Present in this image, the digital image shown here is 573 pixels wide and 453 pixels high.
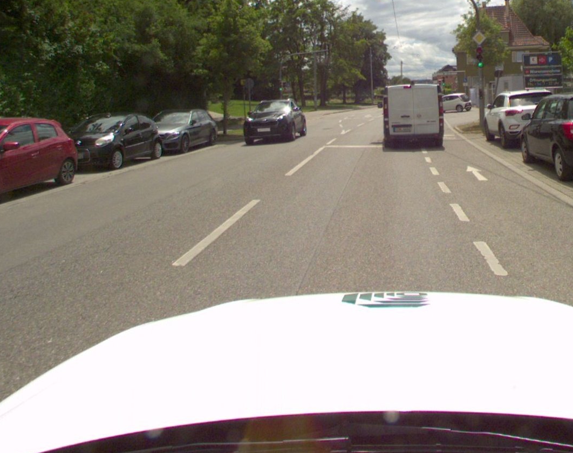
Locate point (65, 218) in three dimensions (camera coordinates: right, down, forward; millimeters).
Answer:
(-3046, -189, 8253)

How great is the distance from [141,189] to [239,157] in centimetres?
481

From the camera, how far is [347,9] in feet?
241

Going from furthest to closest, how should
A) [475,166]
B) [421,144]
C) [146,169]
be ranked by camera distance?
[421,144] → [146,169] → [475,166]

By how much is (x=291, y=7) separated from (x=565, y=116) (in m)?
64.4

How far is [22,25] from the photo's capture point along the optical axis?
1775cm

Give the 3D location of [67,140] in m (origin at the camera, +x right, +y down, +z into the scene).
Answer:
(-4.72, -1.94, 12.45)

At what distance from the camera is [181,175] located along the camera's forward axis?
39.6 ft

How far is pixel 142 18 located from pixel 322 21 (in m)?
50.8

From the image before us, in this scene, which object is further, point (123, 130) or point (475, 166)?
point (123, 130)

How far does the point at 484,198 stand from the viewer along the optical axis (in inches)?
297

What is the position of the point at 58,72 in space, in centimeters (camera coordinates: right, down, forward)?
(-780, -533, 1905)

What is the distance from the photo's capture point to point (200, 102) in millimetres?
29853

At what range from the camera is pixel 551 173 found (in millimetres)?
9081

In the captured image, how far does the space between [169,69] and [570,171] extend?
60.2 feet

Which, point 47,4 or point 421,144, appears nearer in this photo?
point 421,144

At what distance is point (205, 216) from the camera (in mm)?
7305

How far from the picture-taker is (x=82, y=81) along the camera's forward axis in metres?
20.4

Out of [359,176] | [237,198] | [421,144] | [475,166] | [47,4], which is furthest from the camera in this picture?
[47,4]

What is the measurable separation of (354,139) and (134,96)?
10.4 m

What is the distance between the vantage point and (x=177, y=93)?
91.2 feet

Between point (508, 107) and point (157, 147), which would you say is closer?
point (508, 107)

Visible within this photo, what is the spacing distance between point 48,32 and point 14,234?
534 inches
